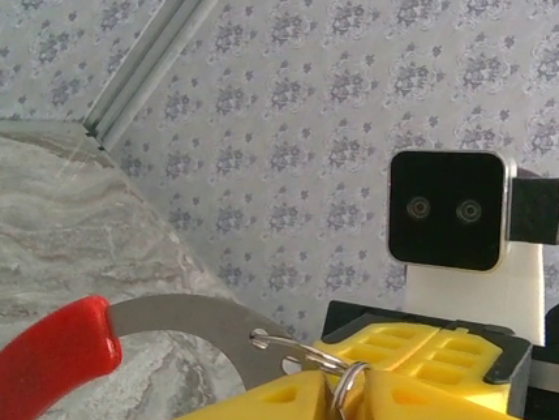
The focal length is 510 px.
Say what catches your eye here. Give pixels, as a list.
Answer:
- keyring (338, 397)

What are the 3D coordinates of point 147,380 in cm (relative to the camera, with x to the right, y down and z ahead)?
(-12.4, 16.1, 50.0)

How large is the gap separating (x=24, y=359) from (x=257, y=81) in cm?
64.7

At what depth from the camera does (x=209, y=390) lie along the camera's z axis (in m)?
0.539

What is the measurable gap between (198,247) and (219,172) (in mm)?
120

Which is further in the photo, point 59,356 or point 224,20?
point 224,20

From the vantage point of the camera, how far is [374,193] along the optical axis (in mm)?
679

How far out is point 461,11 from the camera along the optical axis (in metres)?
0.606

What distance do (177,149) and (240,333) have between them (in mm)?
708

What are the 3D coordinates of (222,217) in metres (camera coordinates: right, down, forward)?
(-0.083, 0.011, 0.775)

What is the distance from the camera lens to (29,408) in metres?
0.116

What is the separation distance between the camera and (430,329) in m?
0.151

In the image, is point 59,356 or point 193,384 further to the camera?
point 193,384

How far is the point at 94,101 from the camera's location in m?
0.789

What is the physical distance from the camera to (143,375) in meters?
0.502

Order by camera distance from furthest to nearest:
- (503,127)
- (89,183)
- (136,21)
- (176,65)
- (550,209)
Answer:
(176,65) > (136,21) > (89,183) > (503,127) > (550,209)

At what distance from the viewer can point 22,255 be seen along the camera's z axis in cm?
51.8
